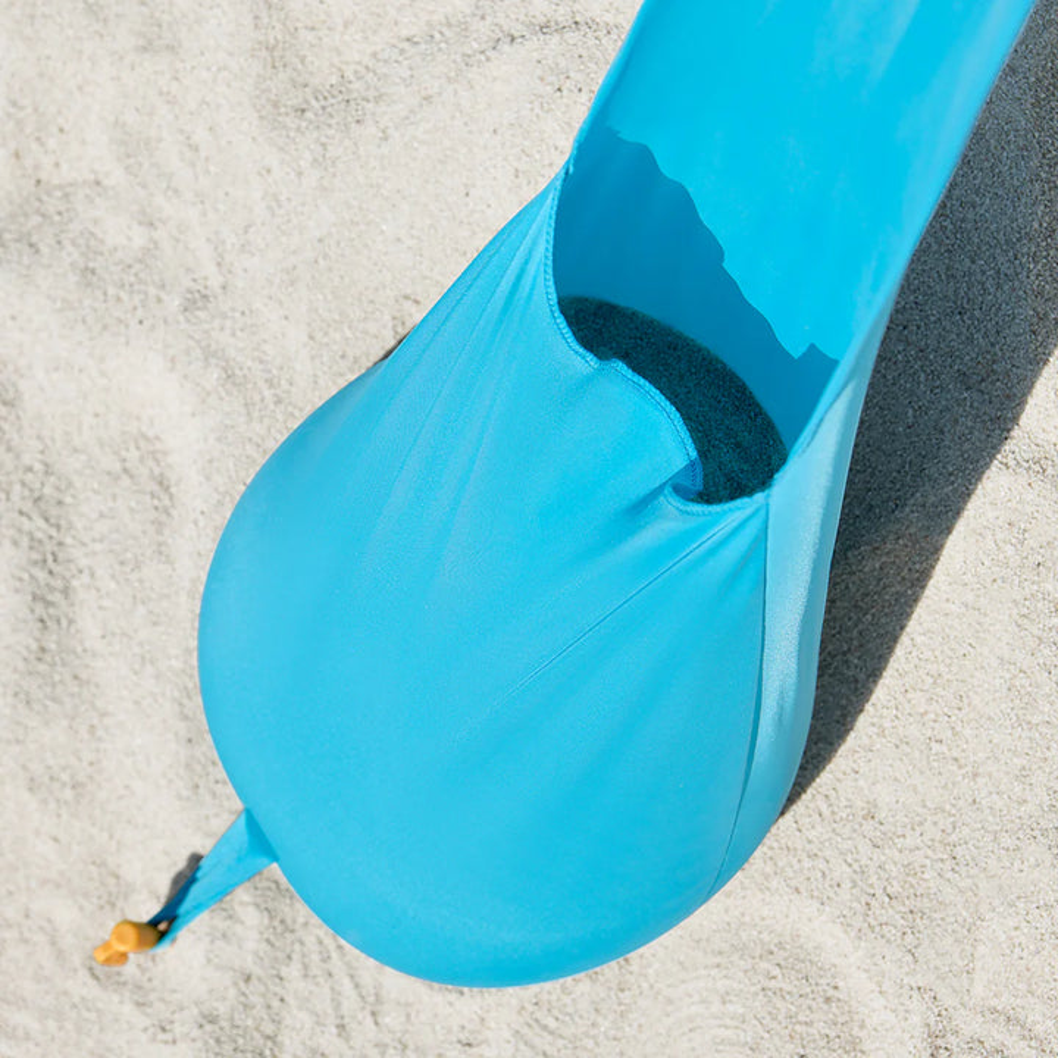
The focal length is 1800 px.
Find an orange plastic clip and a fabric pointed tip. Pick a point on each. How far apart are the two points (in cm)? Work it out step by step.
Orange plastic clip: pixel (127, 942), depth ≈ 80.1 cm
Fabric pointed tip: pixel (194, 892), depth ≈ 81.2 cm
Difference in the image plane ≈ 3.5 cm
Depth difference = 81.2 - 80.1 = 1.1 cm
Distance = √(difference in the image plane² + depth difference²) = √(3.5² + 1.1²) = 3.7 cm
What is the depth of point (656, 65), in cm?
73.5
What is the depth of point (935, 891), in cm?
87.7
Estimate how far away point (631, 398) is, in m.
0.69
